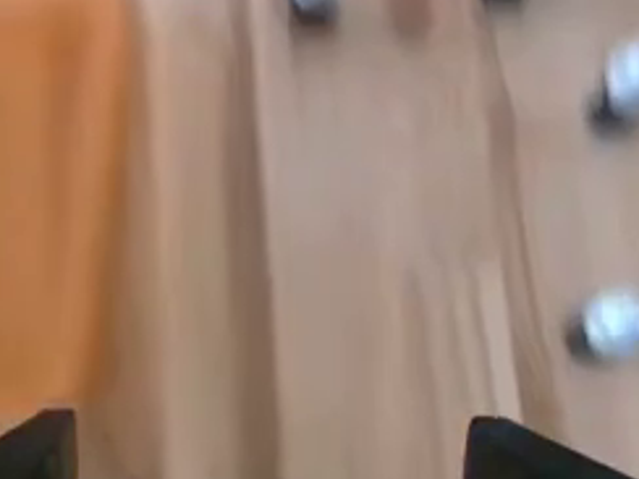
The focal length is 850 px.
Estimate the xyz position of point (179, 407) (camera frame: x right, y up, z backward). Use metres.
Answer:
(-0.055, -0.065, -0.323)

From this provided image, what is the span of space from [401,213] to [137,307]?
111 millimetres

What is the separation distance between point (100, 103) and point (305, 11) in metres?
0.092

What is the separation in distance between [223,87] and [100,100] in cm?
5.1

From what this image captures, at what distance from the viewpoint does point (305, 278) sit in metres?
0.337

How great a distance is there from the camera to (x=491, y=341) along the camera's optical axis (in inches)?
13.02

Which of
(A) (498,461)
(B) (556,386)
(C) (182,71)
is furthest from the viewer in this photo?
(C) (182,71)

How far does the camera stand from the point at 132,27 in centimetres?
35.9

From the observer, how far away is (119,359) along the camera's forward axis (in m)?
0.327

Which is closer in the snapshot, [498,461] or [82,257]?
[498,461]

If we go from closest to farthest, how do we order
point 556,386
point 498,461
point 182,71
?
point 498,461
point 556,386
point 182,71

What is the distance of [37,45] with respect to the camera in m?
0.354

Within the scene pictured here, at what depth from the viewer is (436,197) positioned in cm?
34.5

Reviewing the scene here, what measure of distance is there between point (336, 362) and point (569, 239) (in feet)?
0.332

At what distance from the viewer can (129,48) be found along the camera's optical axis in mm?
357

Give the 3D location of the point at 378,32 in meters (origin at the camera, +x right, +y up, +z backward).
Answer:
(0.023, 0.084, -0.362)

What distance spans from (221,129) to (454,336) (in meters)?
0.125

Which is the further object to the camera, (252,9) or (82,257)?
(252,9)

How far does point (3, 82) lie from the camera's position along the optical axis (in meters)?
0.350

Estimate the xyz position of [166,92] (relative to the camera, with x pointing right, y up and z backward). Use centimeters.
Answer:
(-6.5, 6.1, -35.4)

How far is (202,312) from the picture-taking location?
0.333 metres

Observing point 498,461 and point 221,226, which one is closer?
point 498,461

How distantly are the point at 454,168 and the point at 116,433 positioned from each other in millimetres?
169
